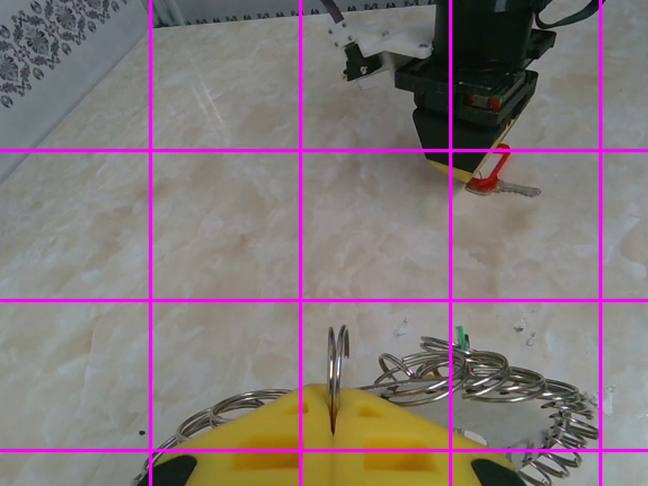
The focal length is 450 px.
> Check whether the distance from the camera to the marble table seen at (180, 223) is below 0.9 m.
Yes.
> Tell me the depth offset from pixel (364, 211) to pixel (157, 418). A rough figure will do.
About -0.07 m.
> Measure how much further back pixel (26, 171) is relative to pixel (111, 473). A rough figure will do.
About 0.25 m.
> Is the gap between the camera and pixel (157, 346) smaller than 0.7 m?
Yes.
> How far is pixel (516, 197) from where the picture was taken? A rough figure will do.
About 0.33 m.
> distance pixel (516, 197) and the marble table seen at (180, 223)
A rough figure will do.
About 0.28 m.
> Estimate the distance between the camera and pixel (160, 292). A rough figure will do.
About 0.35 m.
